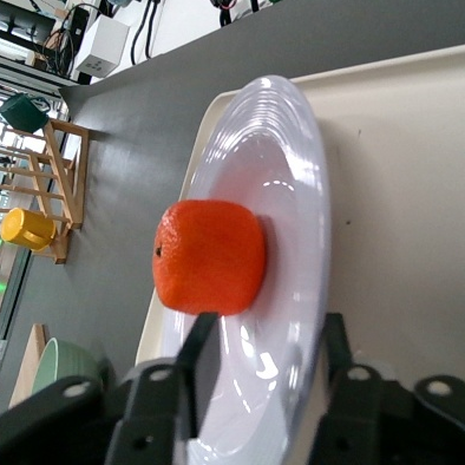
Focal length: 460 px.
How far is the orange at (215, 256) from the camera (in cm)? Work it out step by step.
True span ≈ 5.9 cm
Endpoints: (155, 254), (265, 259)
Span in pixels = √((265 - 155)² + (259 - 254)²) = 110 px
Depth = focal length × true span / span in pixels = 460 × 5.9 / 110 = 24.7 cm
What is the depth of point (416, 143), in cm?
20.0
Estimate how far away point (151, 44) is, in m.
0.774
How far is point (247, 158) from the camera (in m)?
0.267
